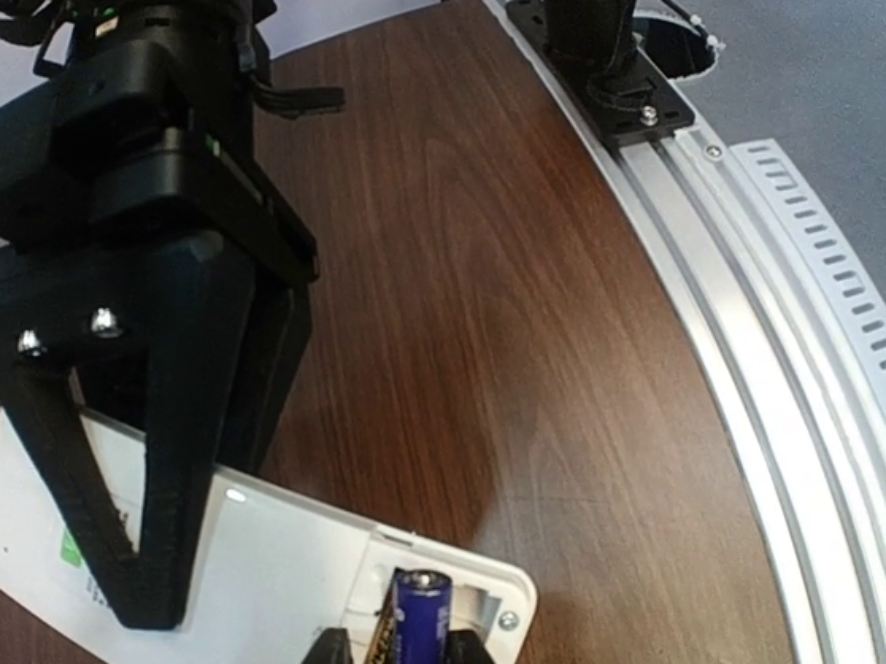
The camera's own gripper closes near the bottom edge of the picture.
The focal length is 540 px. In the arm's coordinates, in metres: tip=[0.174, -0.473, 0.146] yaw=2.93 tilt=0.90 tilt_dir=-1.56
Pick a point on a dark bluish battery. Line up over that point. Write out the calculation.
Dark bluish battery: pixel (423, 593)
Where the gripper would land: (398, 652)
Error right in the picture ≈ 0.009 m
Error up in the picture ≈ 0.011 m
Picture right, in the arm's axes = (cos(yaw), sin(yaw)) = (cos(2.93), sin(2.93)) = (-0.978, 0.210)
Picture up, in the arm's axes = (-sin(yaw), cos(yaw)) = (-0.210, -0.978)
Move = error right × picture right + error up × picture up = 0.009 × (-0.978, 0.210) + 0.011 × (-0.210, -0.978) = (-0.011, -0.009) m
Goal = tip + move = (0.174, -0.473) + (-0.011, -0.009) = (0.163, -0.482) m
Distance to move = √((-0.011)² + (-0.009)²) = 0.014 m
Lined up before moving (within 0.02 m)? 0.014 < 0.02, so yes
